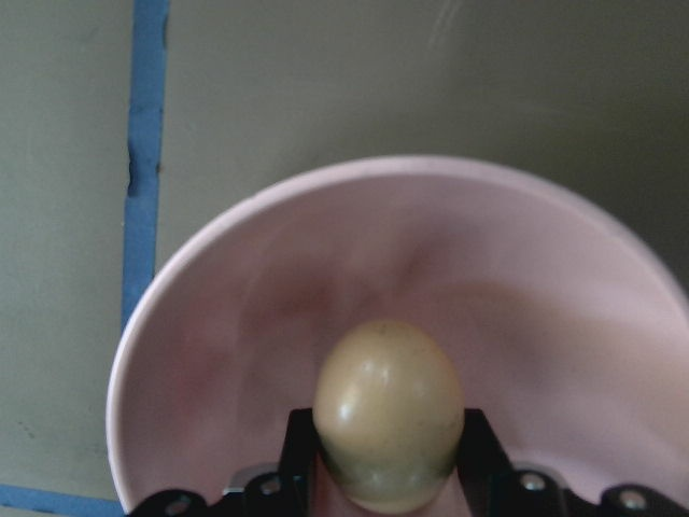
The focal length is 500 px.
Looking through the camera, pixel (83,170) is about 0.153 m away.
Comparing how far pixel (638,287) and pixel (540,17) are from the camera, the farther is pixel (540,17).
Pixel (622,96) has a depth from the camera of 0.141 m.
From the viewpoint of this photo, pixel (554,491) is 0.108 m away.
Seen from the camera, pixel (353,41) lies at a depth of 0.139 m.
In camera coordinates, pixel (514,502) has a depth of 0.105 m.
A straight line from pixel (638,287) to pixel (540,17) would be 0.079 m long.
